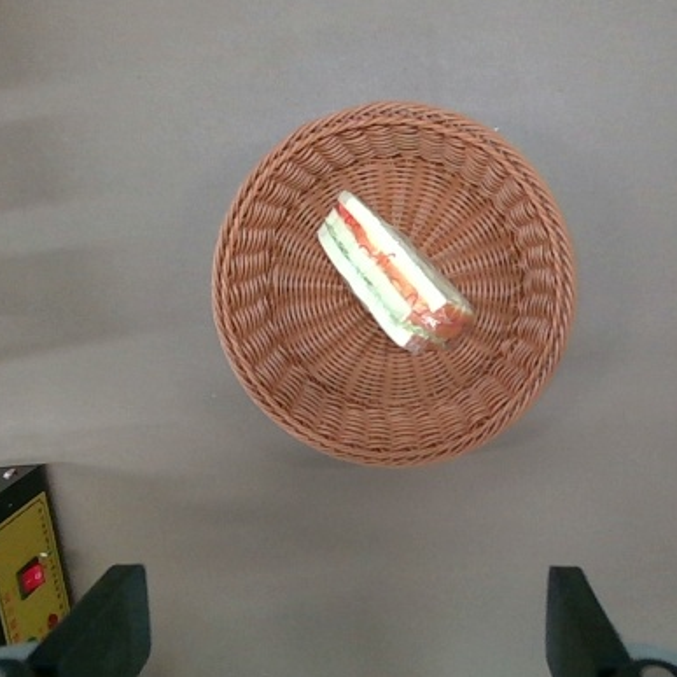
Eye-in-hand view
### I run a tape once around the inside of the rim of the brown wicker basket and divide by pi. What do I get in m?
0.274 m.

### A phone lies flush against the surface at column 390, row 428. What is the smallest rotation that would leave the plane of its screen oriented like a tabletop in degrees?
49°.

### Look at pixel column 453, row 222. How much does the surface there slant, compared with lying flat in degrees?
2°.

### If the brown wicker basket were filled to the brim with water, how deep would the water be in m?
0.048 m.

